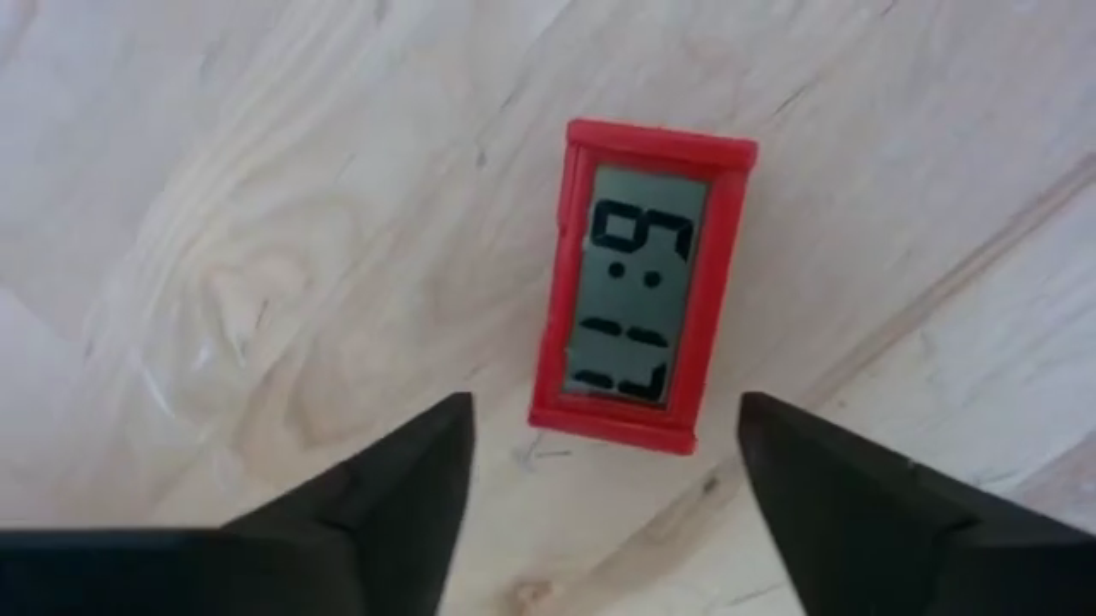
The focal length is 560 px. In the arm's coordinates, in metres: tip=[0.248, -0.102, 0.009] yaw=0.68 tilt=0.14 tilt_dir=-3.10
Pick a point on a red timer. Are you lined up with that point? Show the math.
Red timer: at (643, 281)
Going straight down, the gripper lands at: (603, 409)
Gap right in the image ≈ 0.007 m
Gap up in the image ≈ 0.026 m
Image right, in the arm's axes = (cos(yaw), sin(yaw)) = (cos(0.68), sin(0.68)) = (0.778, 0.629)
Image up, in the arm's axes = (-sin(yaw), cos(yaw)) = (-0.629, 0.778)
Move = gap right × image right + gap up × image up = 0.007 × (0.778, 0.629) + 0.026 × (-0.629, 0.778) = (-0.011, 0.025) m
Goal = tip + move = (0.248, -0.102) + (-0.011, 0.025) = (0.237, -0.077) m
Distance to move = √((-0.011)² + 0.025²) = 0.027 m
Lined up (within 0.02 m)? 0.027 ≥ 0.02, so no
